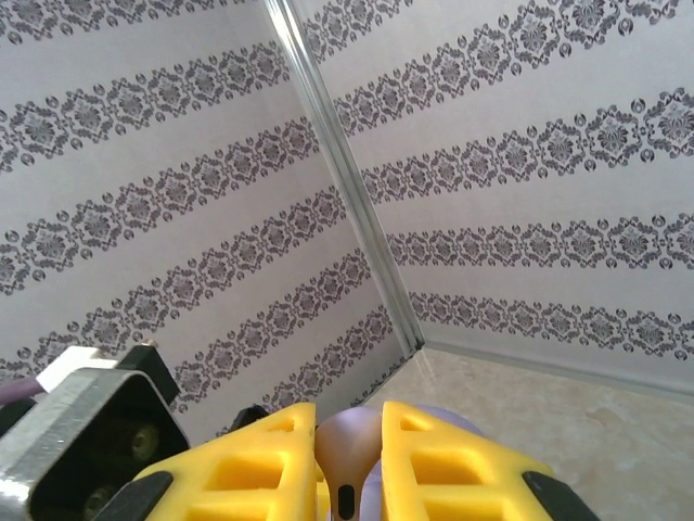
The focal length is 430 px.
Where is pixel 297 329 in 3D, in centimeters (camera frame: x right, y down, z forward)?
(-9.0, 11.7, 77.9)

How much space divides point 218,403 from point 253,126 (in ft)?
1.51

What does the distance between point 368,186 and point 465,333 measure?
1.120 ft

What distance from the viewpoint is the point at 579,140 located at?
1.664 feet

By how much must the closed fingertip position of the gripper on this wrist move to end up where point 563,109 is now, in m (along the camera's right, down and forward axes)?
(0.257, -0.221, 0.410)

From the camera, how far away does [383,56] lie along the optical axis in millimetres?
654

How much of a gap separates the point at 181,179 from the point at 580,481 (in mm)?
667

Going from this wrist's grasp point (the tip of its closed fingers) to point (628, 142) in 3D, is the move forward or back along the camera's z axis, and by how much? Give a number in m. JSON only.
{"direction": "forward", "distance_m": 0.379}

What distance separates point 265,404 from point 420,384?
27.7 cm

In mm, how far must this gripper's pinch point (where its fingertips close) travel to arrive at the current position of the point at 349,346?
768

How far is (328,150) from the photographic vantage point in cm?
80.2

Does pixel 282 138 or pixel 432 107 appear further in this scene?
pixel 282 138

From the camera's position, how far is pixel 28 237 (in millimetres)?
535

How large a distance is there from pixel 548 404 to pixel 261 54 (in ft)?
2.36

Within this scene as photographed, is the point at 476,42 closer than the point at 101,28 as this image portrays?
Yes

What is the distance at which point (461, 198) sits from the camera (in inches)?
26.62

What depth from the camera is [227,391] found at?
2.293 feet

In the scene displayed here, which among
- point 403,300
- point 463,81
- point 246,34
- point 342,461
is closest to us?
point 342,461

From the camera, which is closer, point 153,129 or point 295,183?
point 153,129

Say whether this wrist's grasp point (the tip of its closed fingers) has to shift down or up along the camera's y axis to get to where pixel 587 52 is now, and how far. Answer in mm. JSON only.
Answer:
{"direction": "up", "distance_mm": 266}

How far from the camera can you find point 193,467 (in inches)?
2.57

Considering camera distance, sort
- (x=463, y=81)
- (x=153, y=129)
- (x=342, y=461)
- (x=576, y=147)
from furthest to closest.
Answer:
(x=153, y=129) > (x=463, y=81) > (x=576, y=147) > (x=342, y=461)

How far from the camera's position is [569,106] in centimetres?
49.7

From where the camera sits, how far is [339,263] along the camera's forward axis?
0.83 metres

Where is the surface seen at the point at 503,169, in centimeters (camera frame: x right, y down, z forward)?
(22.0, -13.4, 59.9)

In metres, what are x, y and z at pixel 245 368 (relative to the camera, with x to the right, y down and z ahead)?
(-0.171, 0.174, 0.718)

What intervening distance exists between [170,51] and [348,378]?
64.6 centimetres
